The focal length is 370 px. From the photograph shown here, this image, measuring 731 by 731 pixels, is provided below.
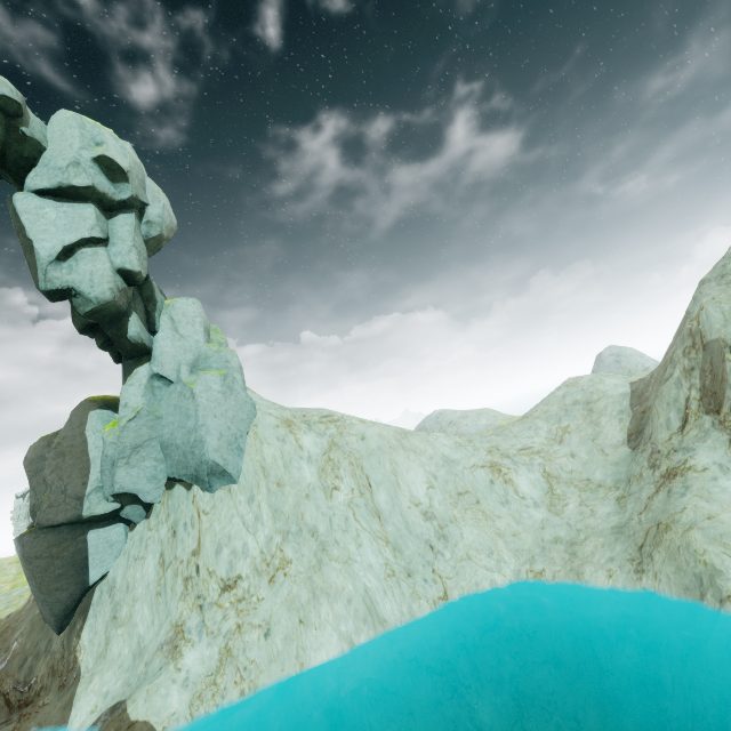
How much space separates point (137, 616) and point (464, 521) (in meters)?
16.5

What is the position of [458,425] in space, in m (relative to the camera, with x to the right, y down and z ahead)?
(13.49, 8.69, 52.97)

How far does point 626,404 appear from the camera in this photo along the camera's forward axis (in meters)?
20.3

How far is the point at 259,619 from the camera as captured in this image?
1569 centimetres

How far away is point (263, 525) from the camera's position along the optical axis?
18.4 meters

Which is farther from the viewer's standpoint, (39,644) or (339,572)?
(39,644)

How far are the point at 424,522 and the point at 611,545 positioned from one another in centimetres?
813

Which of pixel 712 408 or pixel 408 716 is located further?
pixel 712 408

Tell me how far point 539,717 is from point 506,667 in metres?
1.68

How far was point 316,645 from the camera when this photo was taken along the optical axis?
1485 centimetres

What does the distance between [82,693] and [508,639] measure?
61.0 ft

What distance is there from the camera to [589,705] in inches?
498

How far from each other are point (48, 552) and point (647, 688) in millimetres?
26208

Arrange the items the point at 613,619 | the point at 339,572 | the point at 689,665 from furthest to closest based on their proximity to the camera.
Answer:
1. the point at 339,572
2. the point at 613,619
3. the point at 689,665

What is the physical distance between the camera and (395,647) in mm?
14961

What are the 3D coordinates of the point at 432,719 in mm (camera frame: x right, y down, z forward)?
(2461, 13019, 13461)

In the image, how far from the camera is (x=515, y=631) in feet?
50.1

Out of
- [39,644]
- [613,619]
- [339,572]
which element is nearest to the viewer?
[613,619]

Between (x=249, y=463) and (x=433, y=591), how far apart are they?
1116cm

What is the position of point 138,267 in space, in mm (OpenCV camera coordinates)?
(-11495, -4951, 18531)

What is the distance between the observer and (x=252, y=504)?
62.2 ft

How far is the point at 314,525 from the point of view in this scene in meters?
18.2

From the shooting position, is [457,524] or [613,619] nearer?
[613,619]
